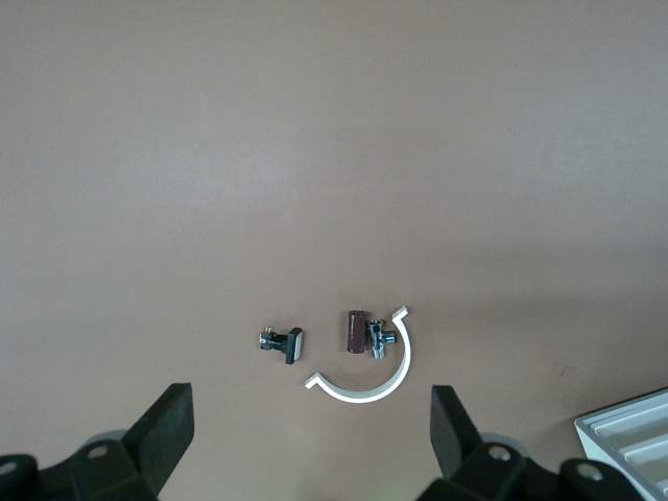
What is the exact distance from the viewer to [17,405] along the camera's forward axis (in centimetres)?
67.9

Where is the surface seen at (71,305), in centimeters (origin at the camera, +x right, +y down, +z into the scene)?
(-43.2, 8.2, 65.2)

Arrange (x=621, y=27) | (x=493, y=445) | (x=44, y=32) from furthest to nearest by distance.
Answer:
(x=44, y=32) → (x=621, y=27) → (x=493, y=445)

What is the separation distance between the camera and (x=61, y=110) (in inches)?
24.09

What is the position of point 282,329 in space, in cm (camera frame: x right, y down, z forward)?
(-8.7, 11.8, 64.0)

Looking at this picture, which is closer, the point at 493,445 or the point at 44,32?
the point at 493,445

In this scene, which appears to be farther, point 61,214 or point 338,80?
point 61,214

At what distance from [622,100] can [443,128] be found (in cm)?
25.6

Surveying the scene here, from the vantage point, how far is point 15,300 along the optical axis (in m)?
0.655

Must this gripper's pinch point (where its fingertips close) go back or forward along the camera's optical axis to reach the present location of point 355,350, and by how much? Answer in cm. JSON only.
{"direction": "forward", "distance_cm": 45.0}

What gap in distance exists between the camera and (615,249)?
600mm

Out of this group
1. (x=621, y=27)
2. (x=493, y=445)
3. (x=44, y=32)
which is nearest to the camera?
(x=493, y=445)

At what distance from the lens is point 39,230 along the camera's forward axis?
638 mm

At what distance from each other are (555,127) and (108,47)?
0.669 meters

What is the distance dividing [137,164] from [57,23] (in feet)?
0.760

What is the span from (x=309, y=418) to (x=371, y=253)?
28.8cm

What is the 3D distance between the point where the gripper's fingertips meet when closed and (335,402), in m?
0.518

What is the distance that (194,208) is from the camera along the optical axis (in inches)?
24.48

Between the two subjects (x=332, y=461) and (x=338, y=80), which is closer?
(x=338, y=80)

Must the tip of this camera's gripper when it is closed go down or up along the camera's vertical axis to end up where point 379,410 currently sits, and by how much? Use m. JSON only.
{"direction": "down", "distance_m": 0.188}

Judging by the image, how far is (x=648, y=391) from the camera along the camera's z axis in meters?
0.625

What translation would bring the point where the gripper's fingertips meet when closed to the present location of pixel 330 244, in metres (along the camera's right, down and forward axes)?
(0.000, -0.078, 0.455)

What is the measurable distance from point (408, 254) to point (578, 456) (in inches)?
16.91

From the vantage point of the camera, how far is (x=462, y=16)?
567 mm

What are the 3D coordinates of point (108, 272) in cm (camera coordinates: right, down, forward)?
(-36.6, 2.9, 64.2)

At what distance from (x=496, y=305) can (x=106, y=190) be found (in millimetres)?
628

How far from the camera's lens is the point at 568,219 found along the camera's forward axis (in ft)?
1.958
